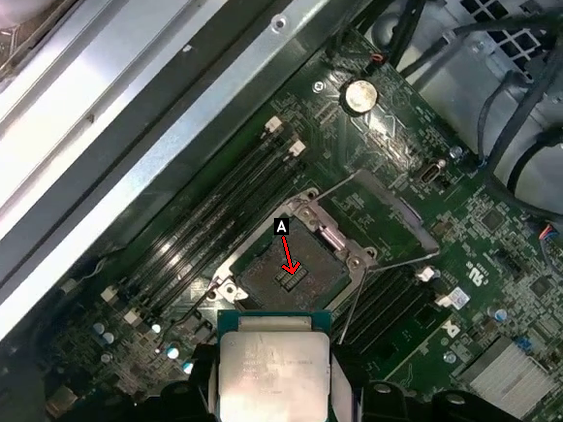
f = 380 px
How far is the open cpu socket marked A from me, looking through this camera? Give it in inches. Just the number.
10.2
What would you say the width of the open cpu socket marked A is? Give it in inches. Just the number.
3.1
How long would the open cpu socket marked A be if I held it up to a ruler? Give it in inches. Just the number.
5.3
